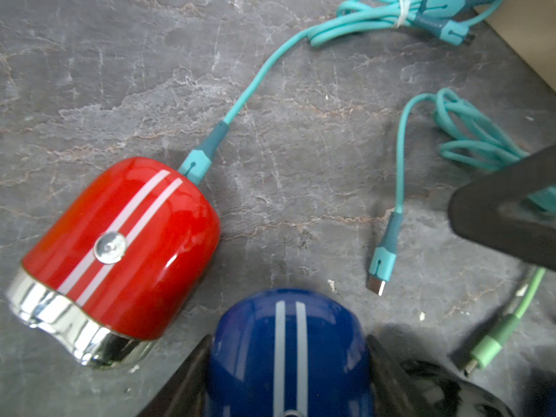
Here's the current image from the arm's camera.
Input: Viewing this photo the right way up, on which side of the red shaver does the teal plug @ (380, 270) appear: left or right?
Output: right
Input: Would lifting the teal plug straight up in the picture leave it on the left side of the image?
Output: no
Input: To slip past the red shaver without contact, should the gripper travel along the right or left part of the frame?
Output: right
